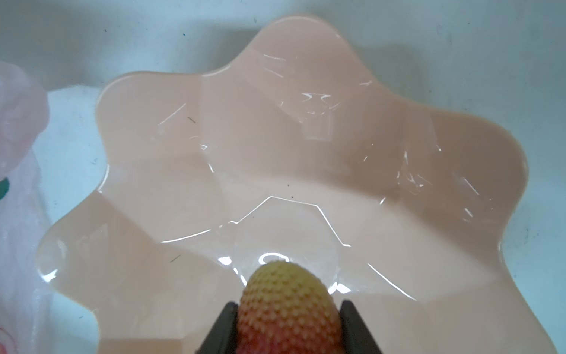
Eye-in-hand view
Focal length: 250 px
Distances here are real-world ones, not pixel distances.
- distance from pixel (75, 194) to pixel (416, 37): 277 millimetres
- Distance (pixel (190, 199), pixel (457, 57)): 195 millimetres
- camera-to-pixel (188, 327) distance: 182 millimetres
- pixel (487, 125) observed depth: 100 millimetres
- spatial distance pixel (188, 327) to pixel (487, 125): 210 millimetres
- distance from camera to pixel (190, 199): 169 millimetres
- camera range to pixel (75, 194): 204 millimetres
